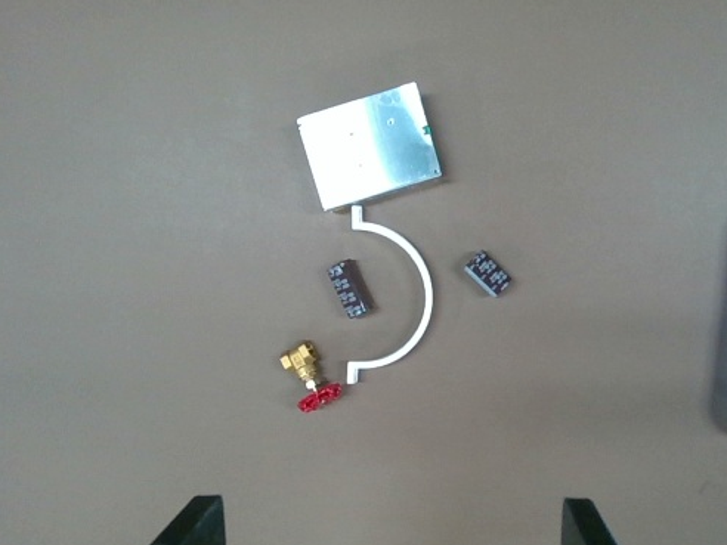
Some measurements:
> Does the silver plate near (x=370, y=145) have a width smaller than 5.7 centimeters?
nope
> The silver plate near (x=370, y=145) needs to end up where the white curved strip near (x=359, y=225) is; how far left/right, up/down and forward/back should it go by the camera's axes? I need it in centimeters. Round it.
left 1, down 8, forward 3
